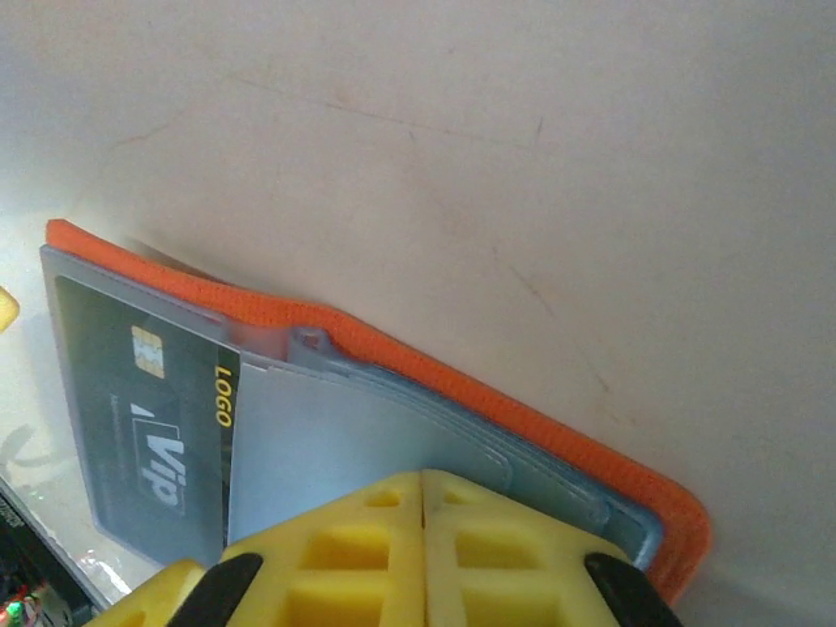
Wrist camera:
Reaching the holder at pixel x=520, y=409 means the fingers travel 0.015 m right, 0.022 m up and 0.002 m back.
